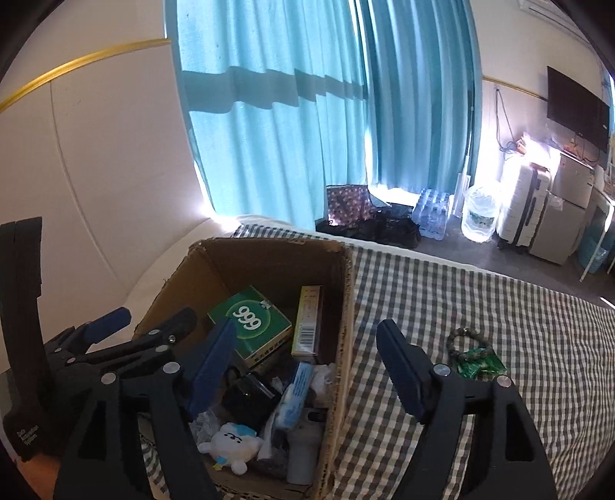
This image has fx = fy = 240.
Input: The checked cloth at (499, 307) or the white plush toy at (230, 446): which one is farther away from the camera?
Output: checked cloth
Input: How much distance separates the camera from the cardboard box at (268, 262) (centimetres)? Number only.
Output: 31.2
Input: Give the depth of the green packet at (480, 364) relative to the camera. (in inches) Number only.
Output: 9.3
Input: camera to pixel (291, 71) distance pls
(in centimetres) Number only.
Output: 78.1
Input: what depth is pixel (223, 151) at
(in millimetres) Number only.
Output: 722
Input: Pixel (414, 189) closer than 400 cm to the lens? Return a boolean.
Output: true
